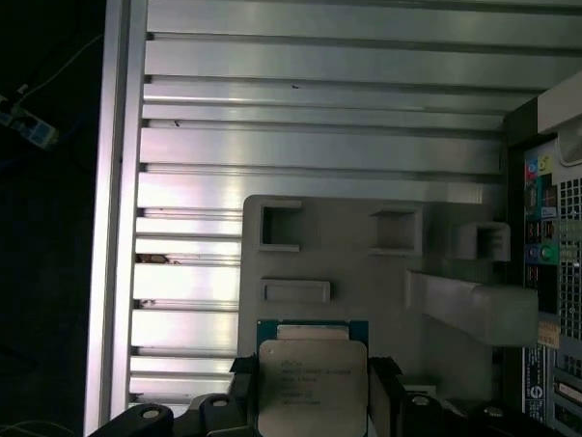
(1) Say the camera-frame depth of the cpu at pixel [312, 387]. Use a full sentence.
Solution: The cpu at pixel [312, 387] sits 0.143 metres from the camera.
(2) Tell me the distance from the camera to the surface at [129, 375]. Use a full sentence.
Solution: The camera sees the surface at [129, 375] at a depth of 0.323 metres.
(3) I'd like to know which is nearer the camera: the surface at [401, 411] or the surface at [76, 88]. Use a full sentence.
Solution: Comparing the surface at [401, 411] with the surface at [76, 88], the nearer to the camera is the surface at [401, 411].
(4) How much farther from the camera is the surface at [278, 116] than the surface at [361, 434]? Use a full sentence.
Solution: The surface at [278, 116] is more remote from the camera than the surface at [361, 434] by 0.200 metres.
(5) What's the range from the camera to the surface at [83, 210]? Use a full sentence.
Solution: Judging by eye, the surface at [83, 210] is 1.141 metres from the camera.
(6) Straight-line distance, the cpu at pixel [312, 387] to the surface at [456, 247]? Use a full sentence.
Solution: As the crow flies, the cpu at pixel [312, 387] to the surface at [456, 247] is 0.222 metres.
